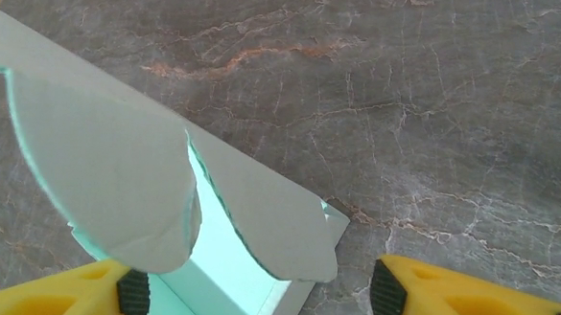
Could you estimate how far the light blue paper box blank at (219,311) is from the fingertips of the gripper, in millimetres? Digits only.
149
